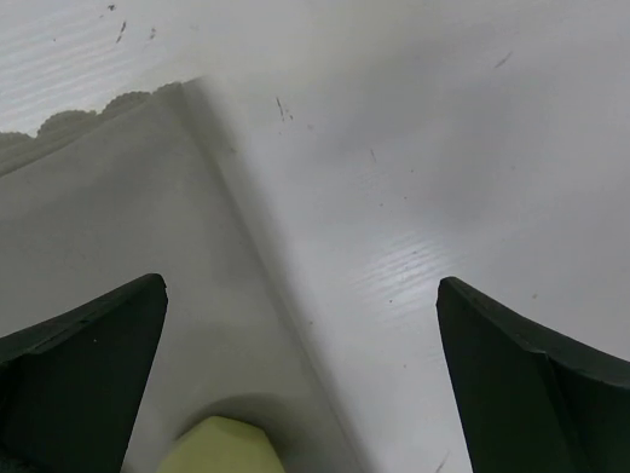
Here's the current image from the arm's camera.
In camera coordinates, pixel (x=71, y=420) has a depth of 9.8 centimetres.
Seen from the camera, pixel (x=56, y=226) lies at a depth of 23.7 centimetres.
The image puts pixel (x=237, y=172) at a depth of 25.5 centimetres.
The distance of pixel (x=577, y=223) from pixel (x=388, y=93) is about 14.2 centimetres.
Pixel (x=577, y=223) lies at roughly 28.5 centimetres from the camera.
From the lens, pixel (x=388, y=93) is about 25.2 centimetres away.
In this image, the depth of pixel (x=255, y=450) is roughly 26.2 centimetres.
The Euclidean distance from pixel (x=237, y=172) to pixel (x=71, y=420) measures 17.3 centimetres.
